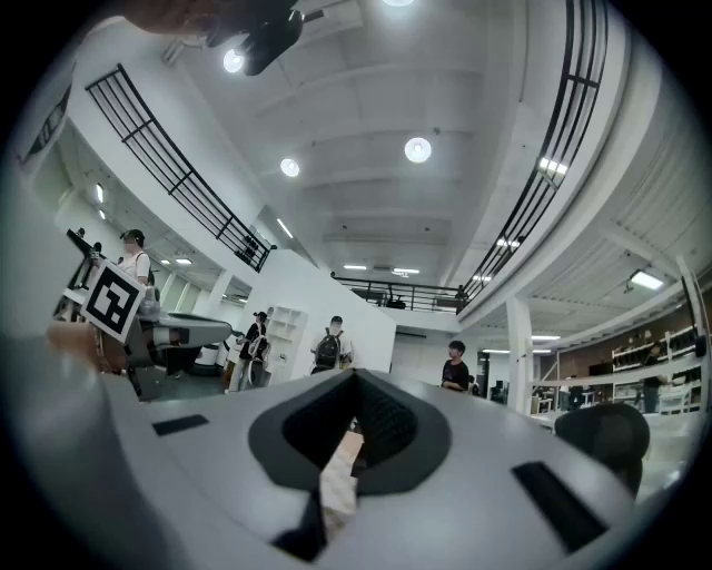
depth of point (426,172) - 4.32 meters.
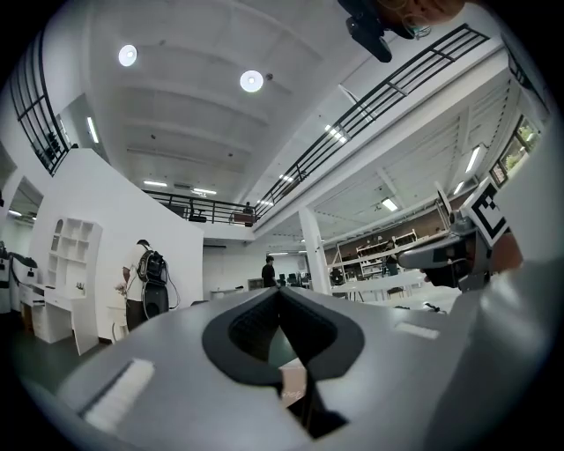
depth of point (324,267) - 2.28 meters.
